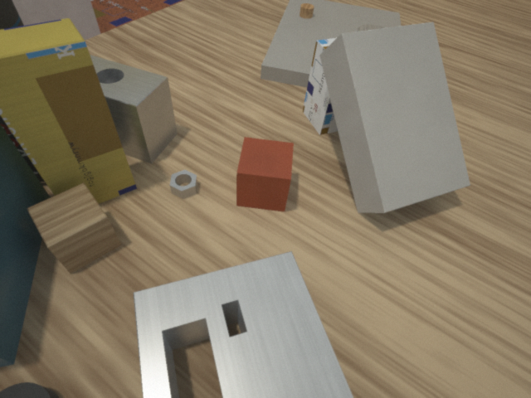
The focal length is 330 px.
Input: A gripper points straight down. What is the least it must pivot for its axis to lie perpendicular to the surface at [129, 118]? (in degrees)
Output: 90
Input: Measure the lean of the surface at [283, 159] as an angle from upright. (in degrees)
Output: 90
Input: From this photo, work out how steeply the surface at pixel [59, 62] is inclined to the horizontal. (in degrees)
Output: 90
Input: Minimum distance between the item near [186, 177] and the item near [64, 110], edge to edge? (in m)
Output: 0.027
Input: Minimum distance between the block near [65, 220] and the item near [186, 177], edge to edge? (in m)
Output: 0.051
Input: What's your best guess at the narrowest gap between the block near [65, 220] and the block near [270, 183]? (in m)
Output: 0.086
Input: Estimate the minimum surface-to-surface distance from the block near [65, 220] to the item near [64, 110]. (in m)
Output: 0.008
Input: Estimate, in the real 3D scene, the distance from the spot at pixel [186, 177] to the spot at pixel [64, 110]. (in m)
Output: 0.097
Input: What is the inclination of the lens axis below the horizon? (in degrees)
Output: 51
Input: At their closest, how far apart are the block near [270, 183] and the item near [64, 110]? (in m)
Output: 0.079
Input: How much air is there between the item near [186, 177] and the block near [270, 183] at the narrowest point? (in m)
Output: 0.033
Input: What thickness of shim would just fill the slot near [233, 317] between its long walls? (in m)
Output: 0.009
